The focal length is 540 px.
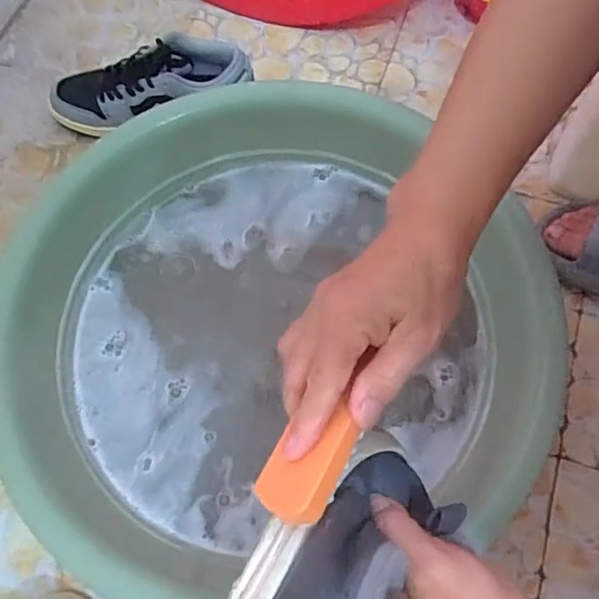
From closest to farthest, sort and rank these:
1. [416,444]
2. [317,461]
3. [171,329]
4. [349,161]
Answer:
1. [317,461]
2. [416,444]
3. [171,329]
4. [349,161]

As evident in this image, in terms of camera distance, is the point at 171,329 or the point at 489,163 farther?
the point at 171,329

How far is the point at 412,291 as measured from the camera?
28.7 centimetres

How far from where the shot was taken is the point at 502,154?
0.298m

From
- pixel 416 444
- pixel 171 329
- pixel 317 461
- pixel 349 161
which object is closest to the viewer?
pixel 317 461

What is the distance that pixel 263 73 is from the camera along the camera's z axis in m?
0.729

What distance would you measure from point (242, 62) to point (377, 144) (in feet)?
0.700

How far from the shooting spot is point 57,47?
2.413 ft

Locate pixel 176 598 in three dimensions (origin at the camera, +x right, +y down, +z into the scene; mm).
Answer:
(-81, 197, 355)

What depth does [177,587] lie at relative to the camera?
1.180 ft

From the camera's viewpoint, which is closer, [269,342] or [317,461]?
[317,461]

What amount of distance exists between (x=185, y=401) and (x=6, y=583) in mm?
251

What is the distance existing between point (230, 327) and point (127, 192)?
0.181m

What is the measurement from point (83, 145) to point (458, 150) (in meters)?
0.540

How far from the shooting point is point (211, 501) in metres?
0.440

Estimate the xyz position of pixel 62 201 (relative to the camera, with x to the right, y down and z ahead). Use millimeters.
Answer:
(-225, -93, 511)

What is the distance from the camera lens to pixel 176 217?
54.7 centimetres

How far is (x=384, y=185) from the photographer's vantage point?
21.56 inches

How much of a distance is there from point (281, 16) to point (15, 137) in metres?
0.391

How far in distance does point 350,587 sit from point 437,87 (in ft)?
2.119

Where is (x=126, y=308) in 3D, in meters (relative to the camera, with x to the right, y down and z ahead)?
(-0.165, 0.008, 0.512)

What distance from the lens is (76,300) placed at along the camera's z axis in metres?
0.512
